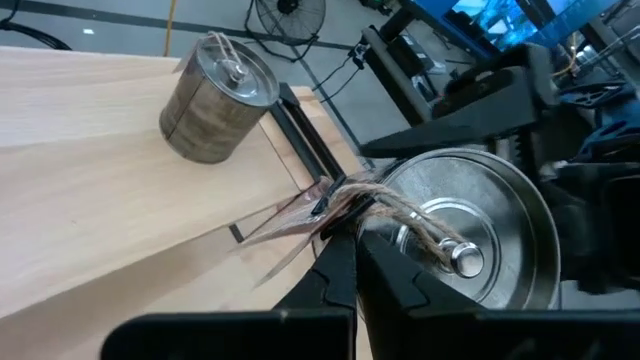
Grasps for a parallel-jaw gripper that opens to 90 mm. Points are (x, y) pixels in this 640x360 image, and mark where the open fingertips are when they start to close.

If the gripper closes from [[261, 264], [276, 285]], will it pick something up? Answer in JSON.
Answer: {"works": true}

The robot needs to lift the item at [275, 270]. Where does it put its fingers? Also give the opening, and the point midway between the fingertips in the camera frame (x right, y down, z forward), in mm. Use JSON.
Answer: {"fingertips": [[264, 265], [277, 281]], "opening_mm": 30, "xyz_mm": [-73, 128, 462]}

